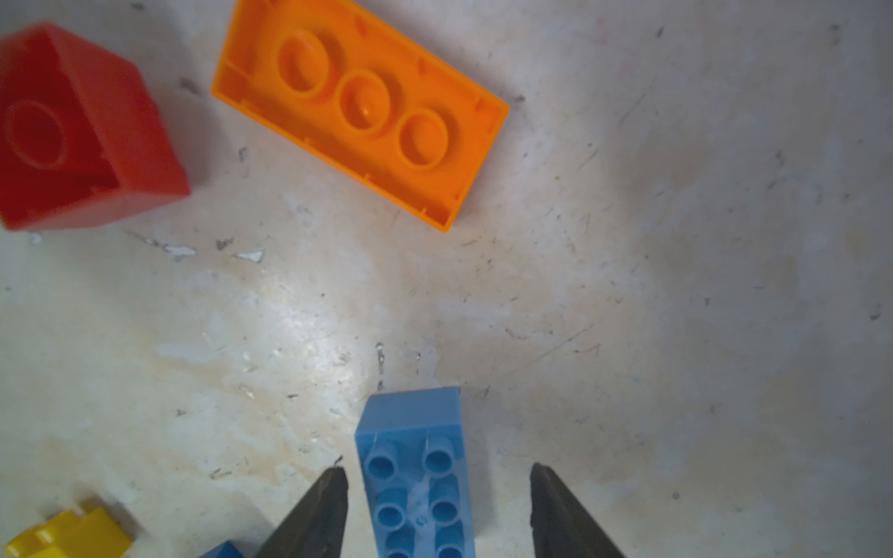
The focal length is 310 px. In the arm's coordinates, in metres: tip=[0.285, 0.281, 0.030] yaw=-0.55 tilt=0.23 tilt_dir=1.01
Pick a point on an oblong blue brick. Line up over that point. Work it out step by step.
Oblong blue brick: pixel (415, 474)
Going straight down, the gripper lands at: (442, 474)
Gap right in the picture ≈ -0.008 m
Gap up in the picture ≈ 0.002 m
Picture right, in the arm's axes = (cos(yaw), sin(yaw)) = (cos(-0.55), sin(-0.55)) = (0.853, -0.523)
Picture up, in the arm's axes = (-sin(yaw), cos(yaw)) = (0.523, 0.853)
Move = gap right · picture right + gap up · picture up = -0.008 · (0.853, -0.523) + 0.002 · (0.523, 0.853) = (-0.006, 0.006) m
New position = tip + move = (0.285, 0.281) + (-0.006, 0.006) = (0.279, 0.287) m
Distance to move = √((-0.006)² + 0.006²) = 0.008 m
Lined up before moving (within 0.02 m)? 0.008 < 0.02, so yes
